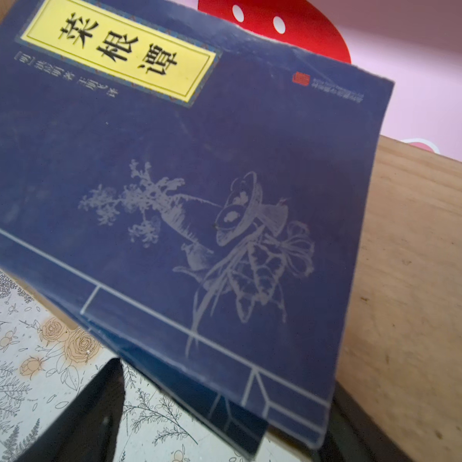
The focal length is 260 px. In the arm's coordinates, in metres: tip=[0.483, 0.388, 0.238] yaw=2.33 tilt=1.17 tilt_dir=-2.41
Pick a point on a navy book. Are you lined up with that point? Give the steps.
Navy book: at (143, 153)
Where the gripper would land, going straight down: (213, 374)
Offset right in the image ≈ -0.031 m
Offset up in the image ≈ 0.061 m
Image right, in the arm's axes = (cos(yaw), sin(yaw)) = (cos(2.33), sin(2.33)) = (-0.688, 0.725)
Image up, in the arm's axes = (-sin(yaw), cos(yaw)) = (-0.725, -0.688)
Move = offset right * image right + offset up * image up = -0.031 * (-0.688, 0.725) + 0.061 * (-0.725, -0.688) = (-0.023, -0.064) m
New position = tip + move = (0.483, 0.388) + (-0.023, -0.064) = (0.460, 0.324) m
Distance to move = sqrt((-0.023)^2 + (-0.064)^2) = 0.068 m
Lined up (within 0.02 m)? 0.068 >= 0.02, so no
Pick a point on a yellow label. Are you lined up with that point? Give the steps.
Yellow label: at (76, 29)
Where the gripper would land, going straight down: (213, 374)
Offset right in the image ≈ -0.068 m
Offset up in the image ≈ 0.117 m
Image right, in the arm's axes = (cos(yaw), sin(yaw)) = (cos(2.33), sin(2.33)) = (-0.688, 0.725)
Image up, in the arm's axes = (-sin(yaw), cos(yaw)) = (-0.725, -0.688)
Move = offset right * image right + offset up * image up = -0.068 * (-0.688, 0.725) + 0.117 * (-0.725, -0.688) = (-0.038, -0.130) m
New position = tip + move = (0.483, 0.388) + (-0.038, -0.130) = (0.445, 0.258) m
Distance to move = sqrt((-0.038)^2 + (-0.130)^2) = 0.135 m
Lined up (within 0.02 m)? 0.135 >= 0.02, so no
